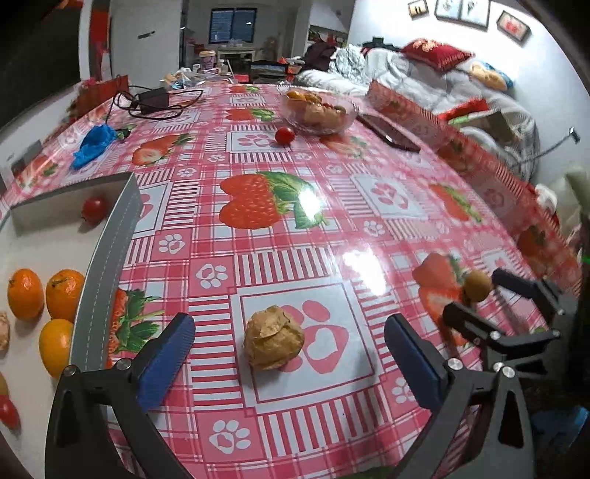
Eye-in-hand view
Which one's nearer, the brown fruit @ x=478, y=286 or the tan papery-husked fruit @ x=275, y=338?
the tan papery-husked fruit

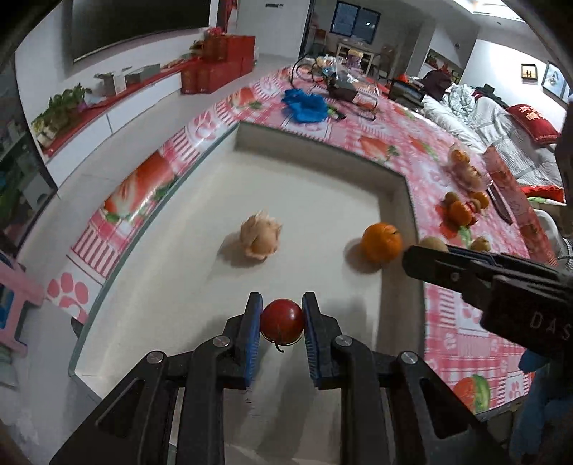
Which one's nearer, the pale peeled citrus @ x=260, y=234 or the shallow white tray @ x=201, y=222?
the pale peeled citrus

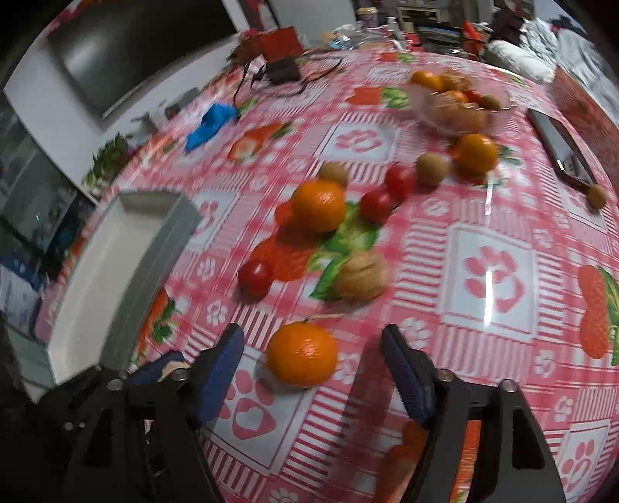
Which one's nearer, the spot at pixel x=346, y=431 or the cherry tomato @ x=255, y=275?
the spot at pixel x=346, y=431

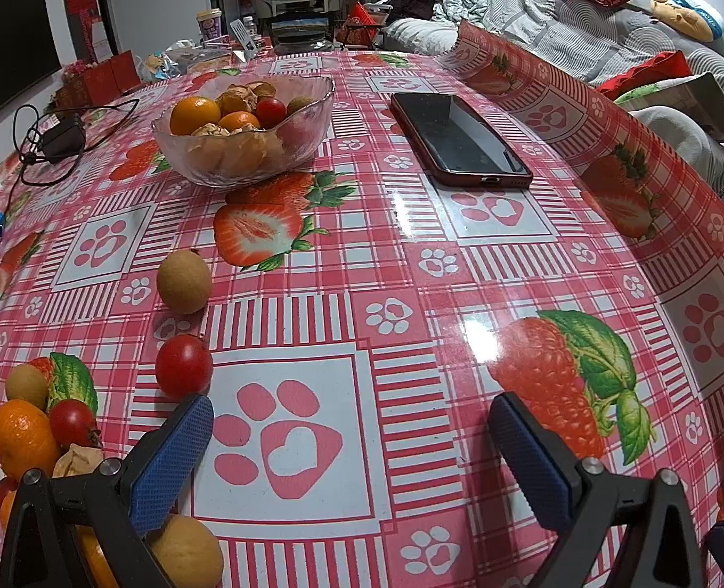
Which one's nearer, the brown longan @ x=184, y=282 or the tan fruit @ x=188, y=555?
the tan fruit

